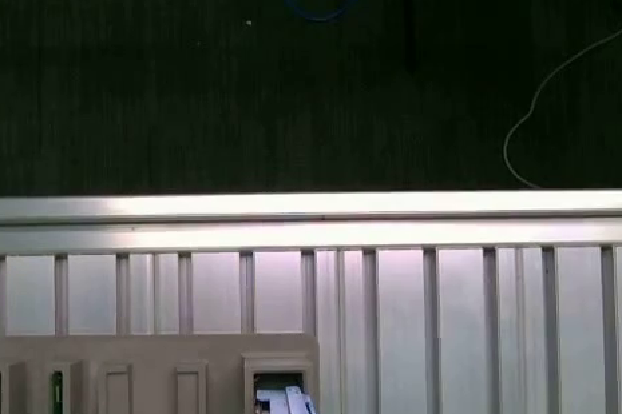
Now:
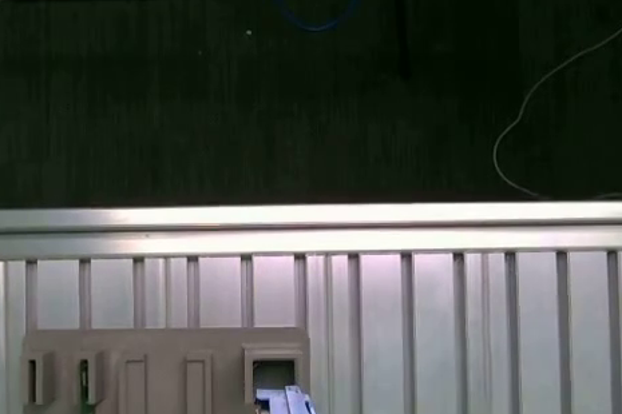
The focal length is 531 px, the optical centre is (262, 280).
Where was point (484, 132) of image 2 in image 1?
[495, 126]
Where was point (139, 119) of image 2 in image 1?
[135, 112]
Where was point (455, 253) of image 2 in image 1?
[485, 248]
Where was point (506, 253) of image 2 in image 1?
[543, 248]
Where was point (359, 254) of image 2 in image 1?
[375, 249]
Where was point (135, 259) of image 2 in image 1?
[119, 255]
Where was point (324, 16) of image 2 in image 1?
[327, 5]
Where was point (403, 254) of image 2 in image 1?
[425, 249]
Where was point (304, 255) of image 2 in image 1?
[312, 251]
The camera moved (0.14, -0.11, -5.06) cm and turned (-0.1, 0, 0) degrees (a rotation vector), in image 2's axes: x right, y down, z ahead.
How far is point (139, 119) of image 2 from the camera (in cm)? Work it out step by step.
Match in image 1: (135, 112)
Lens distortion: small
Corrected for the turn = (135, 112) rotated by (0.1, 0, 0) degrees = (135, 111)
Parallax in y = 111 − 119 = -8 px, too small to triangulate
Depth ≈ 118.3 cm
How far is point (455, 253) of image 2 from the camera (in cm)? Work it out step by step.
Match in image 1: (485, 248)
Lens distortion: small
Corrected for the turn = (485, 248) rotated by (0.1, 0, 0) degrees = (485, 247)
Parallax in x = 485 − 455 = 30 px
Pixels from centre = 485 − 262 = 223 px
Depth = (focal length × move right − pixels from centre × move ahead) / parallax = (531 × 0.14 − 223 × (-5.06)) / 30 = (74.34 − (-1128.38)) / 30 = 1202.72 / 30 = 40.1 cm
